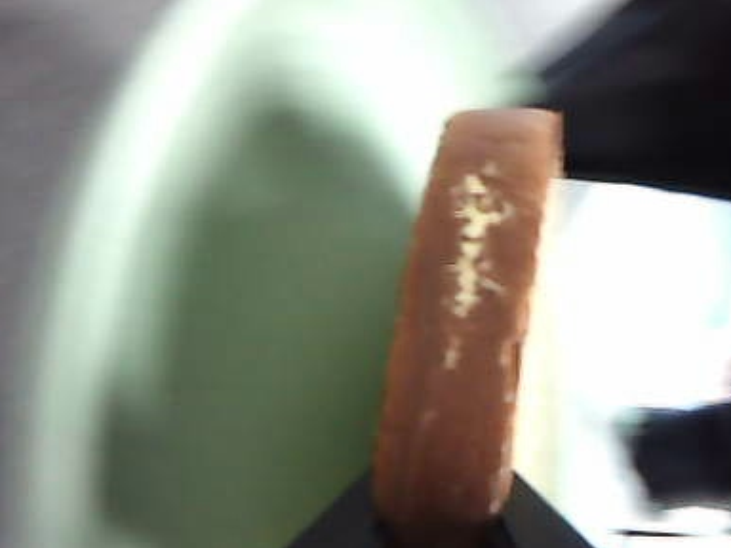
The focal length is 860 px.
How far does the spot at (650, 48) lie from the point of view of this shot in m?
Around 0.233 m.
How far does the spot at (621, 35) lie from the point of view of this shot in m?
Around 0.237 m.
How far does the spot at (311, 539) lie from the point of view of this shot in m?
Around 0.099 m.
How far does the spot at (549, 77) lie from the point of view of this shot in m?
Around 0.244 m.
